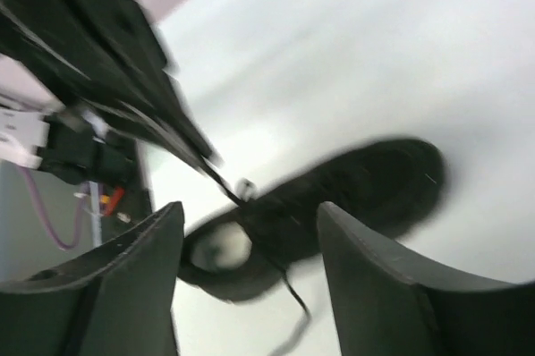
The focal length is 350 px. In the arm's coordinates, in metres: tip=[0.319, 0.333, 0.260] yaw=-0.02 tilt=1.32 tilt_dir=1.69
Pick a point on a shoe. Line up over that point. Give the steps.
Shoe: at (388, 183)
Where the gripper would land: (374, 267)
Offset right in the picture ≈ 0.034 m
Offset up in the picture ≈ 0.059 m
Picture right, in the arm's axes = (cos(yaw), sin(yaw)) = (cos(-0.02), sin(-0.02)) = (1.000, -0.020)
Picture up, in the arm's axes = (-sin(yaw), cos(yaw)) = (0.020, 1.000)
Move = offset right · picture right + offset up · picture up = 0.034 · (1.000, -0.020) + 0.059 · (0.020, 1.000) = (0.035, 0.058) m
New position = tip + move = (0.319, 0.333) + (0.035, 0.058) = (0.354, 0.391) m
Distance to move = √(0.035² + 0.058²) = 0.068 m
Lined up to begin with (within 0.02 m)? 0.068 ≥ 0.02, so no
